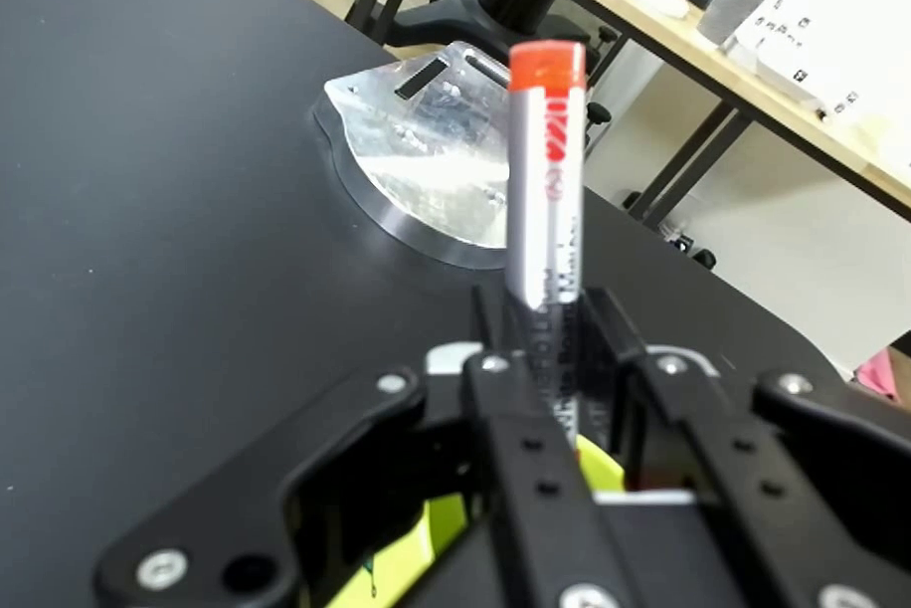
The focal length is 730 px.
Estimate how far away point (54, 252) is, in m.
0.299
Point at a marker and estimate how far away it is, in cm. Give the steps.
Location: (545, 62)
Edges: (507, 241), (579, 242)
Span in pixels = √((579 − 507)² + (242 − 241)²) = 72 px
Physical span ≈ 1.6 cm
Distance from the camera = focal length × physical span ÷ span in pixels = 730 × 1.6 ÷ 72 = 16.2 cm
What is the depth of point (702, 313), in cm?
52.8
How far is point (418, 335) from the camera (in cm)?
36.8
